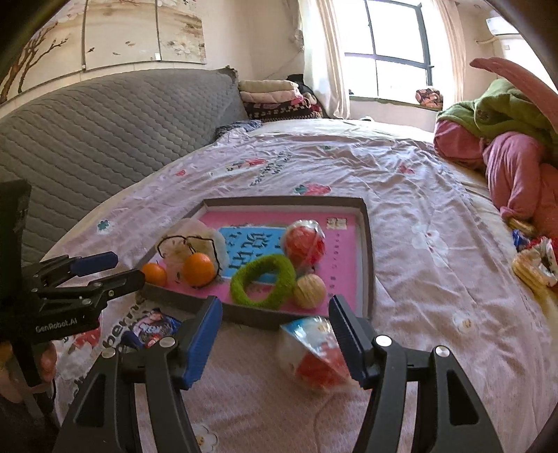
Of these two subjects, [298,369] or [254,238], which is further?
[254,238]

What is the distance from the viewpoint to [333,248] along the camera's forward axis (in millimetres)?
274

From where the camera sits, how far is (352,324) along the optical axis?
0.08 m

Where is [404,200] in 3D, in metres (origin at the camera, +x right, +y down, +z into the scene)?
(0.249, -0.086, 0.361)

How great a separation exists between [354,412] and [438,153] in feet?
2.93

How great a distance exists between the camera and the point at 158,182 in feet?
2.02

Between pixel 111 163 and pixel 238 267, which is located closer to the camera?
pixel 238 267

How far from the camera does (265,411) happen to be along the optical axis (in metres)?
0.13

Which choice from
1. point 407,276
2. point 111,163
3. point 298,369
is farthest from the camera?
point 111,163

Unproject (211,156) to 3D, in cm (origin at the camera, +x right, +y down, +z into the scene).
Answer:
(-24.9, -32.8, 73.3)

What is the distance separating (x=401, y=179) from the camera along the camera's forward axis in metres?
0.42

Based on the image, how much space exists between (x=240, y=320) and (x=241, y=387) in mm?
69

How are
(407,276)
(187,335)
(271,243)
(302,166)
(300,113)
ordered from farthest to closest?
(300,113) > (302,166) > (271,243) > (407,276) > (187,335)

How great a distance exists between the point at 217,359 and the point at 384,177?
490 mm

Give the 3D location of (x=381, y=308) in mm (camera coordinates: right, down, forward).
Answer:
(107, 66, 194)

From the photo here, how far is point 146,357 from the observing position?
6.0 cm

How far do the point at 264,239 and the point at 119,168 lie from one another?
767mm

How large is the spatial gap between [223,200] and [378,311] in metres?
0.33

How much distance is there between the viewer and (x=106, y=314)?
0.21 metres

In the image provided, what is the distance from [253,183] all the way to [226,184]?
6.8 cm

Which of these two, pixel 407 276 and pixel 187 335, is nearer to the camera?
pixel 187 335

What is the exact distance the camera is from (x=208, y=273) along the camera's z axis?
9.35 inches

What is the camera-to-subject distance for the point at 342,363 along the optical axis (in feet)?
0.38
